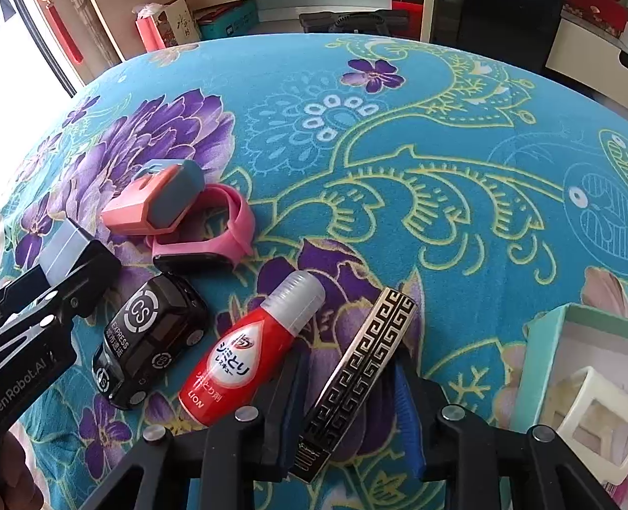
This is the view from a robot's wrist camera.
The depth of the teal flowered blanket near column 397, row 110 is 16.9 cm.
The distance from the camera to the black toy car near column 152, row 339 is 11.0 cm.
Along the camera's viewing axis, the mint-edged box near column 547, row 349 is 8.0 cm out.
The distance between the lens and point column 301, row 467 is 9.2 cm.
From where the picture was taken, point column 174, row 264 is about 13.4 cm away.
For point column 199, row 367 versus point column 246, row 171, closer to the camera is point column 199, row 367.
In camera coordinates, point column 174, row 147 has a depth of 19.2 cm.
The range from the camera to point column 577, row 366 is 9.2 cm.
